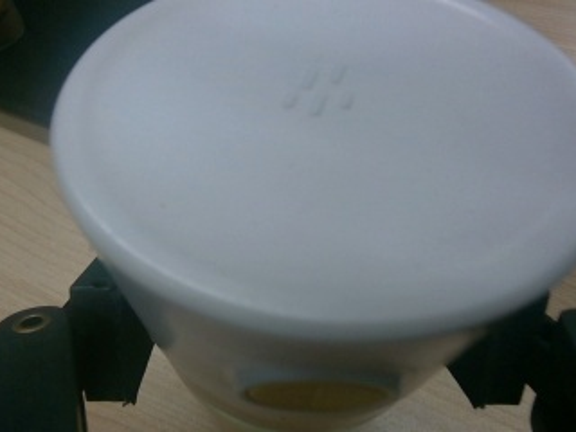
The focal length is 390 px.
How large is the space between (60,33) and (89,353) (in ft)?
0.978

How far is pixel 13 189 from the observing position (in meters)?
0.202

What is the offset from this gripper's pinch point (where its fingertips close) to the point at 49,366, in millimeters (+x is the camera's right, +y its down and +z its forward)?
(-34, 14, -58)

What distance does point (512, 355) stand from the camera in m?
0.077

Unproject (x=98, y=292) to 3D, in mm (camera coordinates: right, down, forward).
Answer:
(-35, 14, 69)

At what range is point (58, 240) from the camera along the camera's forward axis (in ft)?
0.611

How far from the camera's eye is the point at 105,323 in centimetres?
7.0

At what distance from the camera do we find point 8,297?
0.167 m

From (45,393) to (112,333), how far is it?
20 millimetres

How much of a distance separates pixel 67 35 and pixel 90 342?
0.293m

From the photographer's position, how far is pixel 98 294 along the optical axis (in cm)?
6.9

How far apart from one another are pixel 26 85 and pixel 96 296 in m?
0.246

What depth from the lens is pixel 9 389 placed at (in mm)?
51

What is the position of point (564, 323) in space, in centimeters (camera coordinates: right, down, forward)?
(4.7, 1.8, 7.1)

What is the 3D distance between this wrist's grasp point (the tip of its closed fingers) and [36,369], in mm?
70

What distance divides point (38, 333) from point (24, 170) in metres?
0.192

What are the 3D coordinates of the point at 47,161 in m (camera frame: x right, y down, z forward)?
(-0.140, -0.032, 0.215)

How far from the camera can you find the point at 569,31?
340mm

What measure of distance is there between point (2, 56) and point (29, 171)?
0.116 metres

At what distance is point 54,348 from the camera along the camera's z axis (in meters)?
0.058
